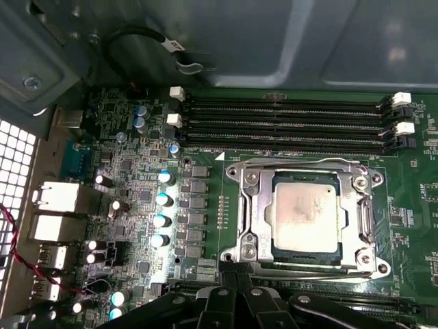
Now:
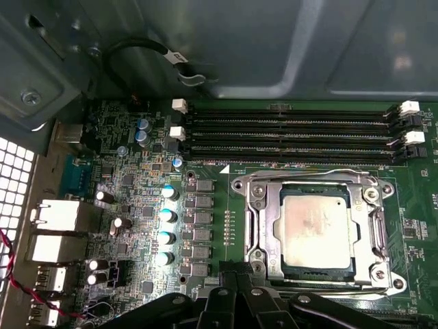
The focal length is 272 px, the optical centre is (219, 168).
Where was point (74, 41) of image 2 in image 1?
[73, 28]
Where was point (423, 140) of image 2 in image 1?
[413, 131]
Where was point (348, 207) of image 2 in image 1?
[338, 194]
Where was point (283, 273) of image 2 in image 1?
[273, 256]
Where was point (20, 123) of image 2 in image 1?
[22, 107]
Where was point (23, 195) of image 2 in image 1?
[25, 176]
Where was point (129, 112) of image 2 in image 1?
[128, 99]
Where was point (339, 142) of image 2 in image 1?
[332, 131]
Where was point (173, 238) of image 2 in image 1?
[169, 221]
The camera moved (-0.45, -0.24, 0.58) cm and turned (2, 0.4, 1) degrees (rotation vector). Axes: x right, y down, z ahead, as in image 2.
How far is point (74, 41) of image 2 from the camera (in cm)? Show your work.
In image 1: (73, 28)
Lens distortion: small
With the camera's turn undone = (73, 28) rotated by (-2, -0.4, -1) degrees = (71, 42)
Disparity in x = 71 − 74 = -3 px, too small to triangulate
Depth ≈ 13.8 cm
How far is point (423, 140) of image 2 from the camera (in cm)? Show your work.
In image 1: (413, 131)
Lens distortion: small
With the camera's turn undone = (413, 131) rotated by (-2, -0.4, -1) degrees = (409, 137)
Disparity in x = 409 − 423 = -14 px
Pixels from centre = 409 − 219 = 190 px
Depth = (focal length × move right − pixels from centre × move ahead) ÷ disparity = (272 × (-0.45) − 190 × 0.58) ÷ (-14) = (-122.4 − 110.2) ÷ (-14) = -232.6 ÷ (-14) = 16.6 cm
